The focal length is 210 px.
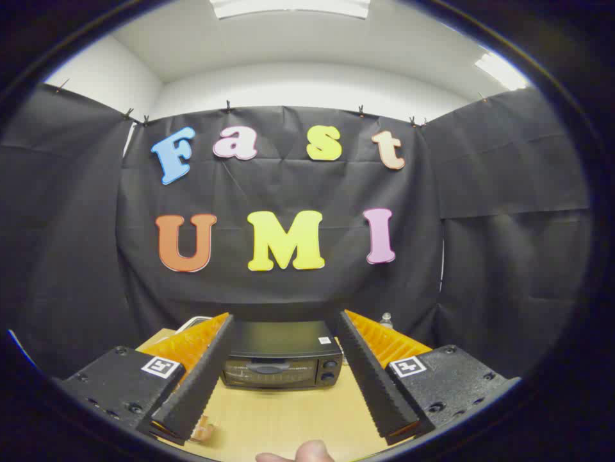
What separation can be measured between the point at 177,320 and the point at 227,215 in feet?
2.067

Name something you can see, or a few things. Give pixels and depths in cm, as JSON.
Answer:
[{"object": "small bottle", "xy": [385, 317], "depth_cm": 64.2}, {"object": "toaster oven", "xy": [282, 360], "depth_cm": 40.6}]

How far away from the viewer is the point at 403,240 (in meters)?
0.971

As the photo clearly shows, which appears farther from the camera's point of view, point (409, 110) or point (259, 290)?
point (409, 110)

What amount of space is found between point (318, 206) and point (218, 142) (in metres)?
0.629

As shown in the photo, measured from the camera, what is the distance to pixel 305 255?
89.2cm

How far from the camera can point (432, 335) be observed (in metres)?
0.902

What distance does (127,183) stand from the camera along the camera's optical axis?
28.32 inches

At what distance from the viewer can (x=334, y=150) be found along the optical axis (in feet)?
3.184

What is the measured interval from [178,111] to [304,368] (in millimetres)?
1564

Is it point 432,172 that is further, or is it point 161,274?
point 432,172

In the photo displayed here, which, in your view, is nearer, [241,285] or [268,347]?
[268,347]

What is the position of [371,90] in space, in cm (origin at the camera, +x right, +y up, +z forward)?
(49.0, 114.8, 107.5)

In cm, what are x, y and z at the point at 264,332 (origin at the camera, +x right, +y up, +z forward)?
(-12.6, -36.3, 56.0)

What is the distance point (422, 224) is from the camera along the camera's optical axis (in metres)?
0.976

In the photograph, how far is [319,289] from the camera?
0.880 metres

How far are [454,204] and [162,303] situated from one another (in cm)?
159.4

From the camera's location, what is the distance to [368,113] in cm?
103.7
